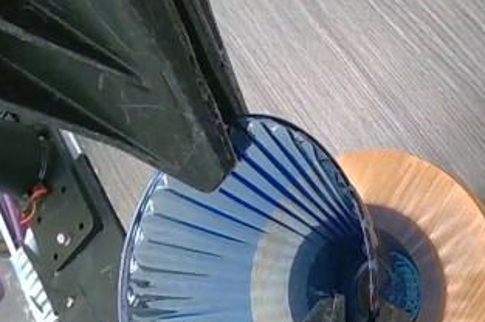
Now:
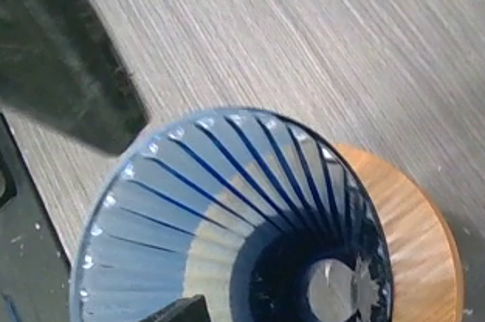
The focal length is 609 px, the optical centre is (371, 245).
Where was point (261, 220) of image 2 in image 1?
[307, 236]
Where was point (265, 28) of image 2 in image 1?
[313, 51]
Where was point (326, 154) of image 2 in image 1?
moved
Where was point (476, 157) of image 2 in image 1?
out of view
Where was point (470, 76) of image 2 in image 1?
out of view
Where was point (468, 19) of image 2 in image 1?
out of view
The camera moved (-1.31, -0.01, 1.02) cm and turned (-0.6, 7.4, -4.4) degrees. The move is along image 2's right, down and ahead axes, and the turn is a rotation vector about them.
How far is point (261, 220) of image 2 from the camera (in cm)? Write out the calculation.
Same point in image 1: (307, 236)
Lens distortion: small
Corrected for the turn = (307, 236) rotated by (0.6, -7.4, 4.4) degrees = (227, 221)
Disparity in x = 227 - 261 = -34 px
Pixels from centre = 227 - 371 = -144 px
Depth = (focal length * move right - pixels from centre * move ahead) / disparity = (609 * (-1.31) - (-144) * 1.02) / (-34) = (-797.79 - (-146.88)) / (-34) = -650.91 / (-34) = 19.1 cm
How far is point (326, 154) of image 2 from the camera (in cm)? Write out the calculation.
Same point in image 1: it moved, so can't triangulate
Estimated depth ~ 14.6 cm
